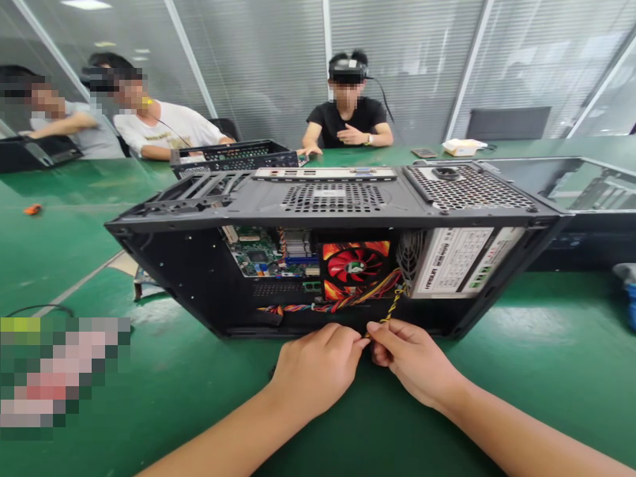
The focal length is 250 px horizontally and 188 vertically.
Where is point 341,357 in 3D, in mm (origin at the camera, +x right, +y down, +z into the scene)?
(25, 159, 236)

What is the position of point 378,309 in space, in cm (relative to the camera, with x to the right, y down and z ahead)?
(10.1, 15.5, 39.2)

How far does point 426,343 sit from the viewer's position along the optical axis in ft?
0.865

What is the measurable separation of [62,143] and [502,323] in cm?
234.1

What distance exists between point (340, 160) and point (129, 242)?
1249mm

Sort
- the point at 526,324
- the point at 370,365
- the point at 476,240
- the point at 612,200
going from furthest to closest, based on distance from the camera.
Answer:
the point at 612,200
the point at 526,324
the point at 370,365
the point at 476,240

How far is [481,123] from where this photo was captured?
1.579 m

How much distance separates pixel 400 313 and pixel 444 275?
206mm

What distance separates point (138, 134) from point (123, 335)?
164.6 centimetres

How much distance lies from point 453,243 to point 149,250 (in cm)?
28.2

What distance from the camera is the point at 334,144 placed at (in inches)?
62.01

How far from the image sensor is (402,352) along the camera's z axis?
0.250 m

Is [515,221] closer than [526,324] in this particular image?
Yes

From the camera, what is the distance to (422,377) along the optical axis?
234 millimetres

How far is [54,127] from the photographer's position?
1.544 metres

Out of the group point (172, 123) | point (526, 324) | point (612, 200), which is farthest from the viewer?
point (172, 123)

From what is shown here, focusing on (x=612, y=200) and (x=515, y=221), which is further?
(x=612, y=200)

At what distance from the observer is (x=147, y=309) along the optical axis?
1.421 feet

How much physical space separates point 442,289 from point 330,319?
0.647ft

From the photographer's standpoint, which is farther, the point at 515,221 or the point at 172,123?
the point at 172,123

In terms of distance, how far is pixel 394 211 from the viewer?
0.640ft

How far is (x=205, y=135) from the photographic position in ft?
5.081

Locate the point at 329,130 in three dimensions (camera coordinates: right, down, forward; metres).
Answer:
(0.071, -0.824, 1.525)
